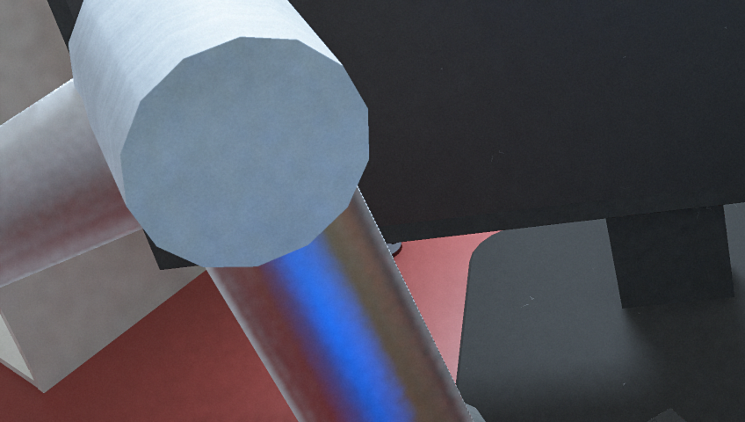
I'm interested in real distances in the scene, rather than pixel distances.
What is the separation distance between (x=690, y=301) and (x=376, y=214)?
0.163 metres

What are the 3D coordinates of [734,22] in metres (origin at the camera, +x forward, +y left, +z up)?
(0.603, -0.153, 0.079)

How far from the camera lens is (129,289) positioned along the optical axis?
0.813 m

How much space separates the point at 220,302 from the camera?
0.819 metres

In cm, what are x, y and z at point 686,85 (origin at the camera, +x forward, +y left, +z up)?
(62.4, -13.7, 5.5)

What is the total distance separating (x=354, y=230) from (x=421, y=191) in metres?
0.280

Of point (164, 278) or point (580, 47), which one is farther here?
point (164, 278)

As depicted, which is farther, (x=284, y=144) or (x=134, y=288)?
(x=134, y=288)

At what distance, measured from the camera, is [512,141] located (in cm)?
65.3

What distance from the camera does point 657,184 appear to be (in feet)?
2.157

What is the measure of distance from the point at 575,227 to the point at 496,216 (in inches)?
4.40

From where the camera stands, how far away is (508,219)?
681 mm

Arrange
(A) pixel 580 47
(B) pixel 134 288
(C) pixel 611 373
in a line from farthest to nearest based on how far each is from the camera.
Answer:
(B) pixel 134 288 → (C) pixel 611 373 → (A) pixel 580 47

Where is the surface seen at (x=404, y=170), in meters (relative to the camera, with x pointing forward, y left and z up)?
(0.671, -0.015, 0.019)

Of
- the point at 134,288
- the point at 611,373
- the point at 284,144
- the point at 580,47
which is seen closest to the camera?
the point at 284,144

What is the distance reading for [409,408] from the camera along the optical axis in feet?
1.412

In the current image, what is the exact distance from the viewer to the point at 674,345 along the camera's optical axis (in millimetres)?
687

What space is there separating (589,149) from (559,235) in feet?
0.437

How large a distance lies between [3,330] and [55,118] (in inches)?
18.13

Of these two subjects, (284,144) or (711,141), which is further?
(711,141)

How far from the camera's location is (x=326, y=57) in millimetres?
350

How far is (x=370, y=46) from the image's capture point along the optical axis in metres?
0.632
